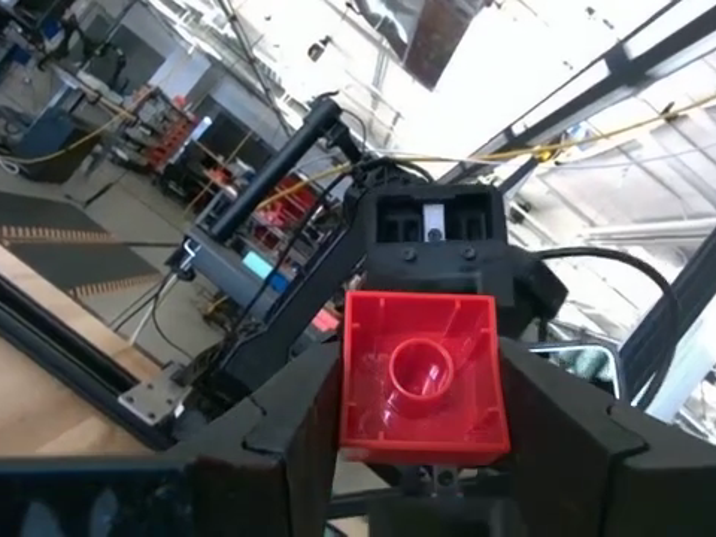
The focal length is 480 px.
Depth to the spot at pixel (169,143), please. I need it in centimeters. 533.1 centimeters
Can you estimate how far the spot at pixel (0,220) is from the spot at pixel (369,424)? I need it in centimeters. 351.3 centimeters
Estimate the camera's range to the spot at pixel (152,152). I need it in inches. 211.7 inches
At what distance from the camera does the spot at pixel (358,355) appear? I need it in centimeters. 10.4 centimeters
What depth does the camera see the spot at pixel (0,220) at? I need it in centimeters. 288.9 centimeters
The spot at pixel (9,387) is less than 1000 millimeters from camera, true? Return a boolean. True
